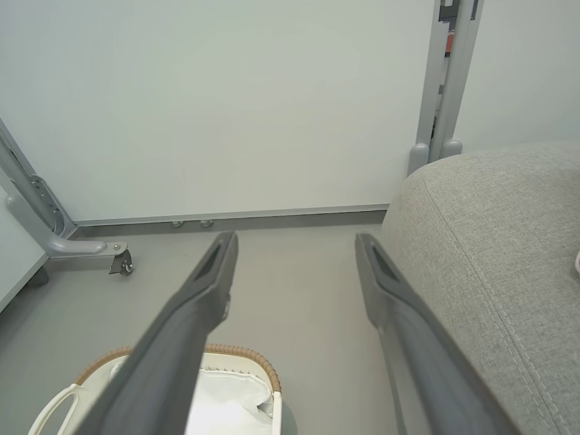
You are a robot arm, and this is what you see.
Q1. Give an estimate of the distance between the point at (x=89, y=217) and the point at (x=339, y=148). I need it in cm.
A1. 72.6 cm.

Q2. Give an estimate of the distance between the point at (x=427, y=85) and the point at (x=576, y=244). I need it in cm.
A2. 45.1 cm.

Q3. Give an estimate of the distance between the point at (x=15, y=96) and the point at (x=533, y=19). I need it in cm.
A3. 104.9 cm.

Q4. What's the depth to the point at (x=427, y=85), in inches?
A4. 23.0 in.

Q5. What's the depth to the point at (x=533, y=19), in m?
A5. 0.502 m.

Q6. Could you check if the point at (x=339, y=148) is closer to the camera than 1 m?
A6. Yes.

